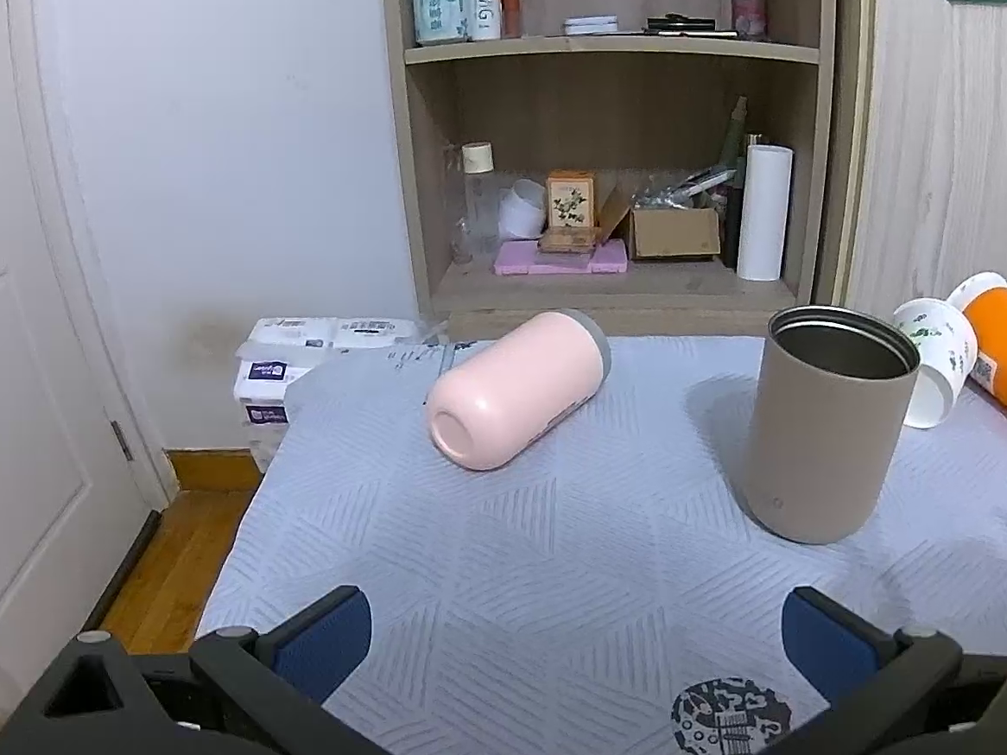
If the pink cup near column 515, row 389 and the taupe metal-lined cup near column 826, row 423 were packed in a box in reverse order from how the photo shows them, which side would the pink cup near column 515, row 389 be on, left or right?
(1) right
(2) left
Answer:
1
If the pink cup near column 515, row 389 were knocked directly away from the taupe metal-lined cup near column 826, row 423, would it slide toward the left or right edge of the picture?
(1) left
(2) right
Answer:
1
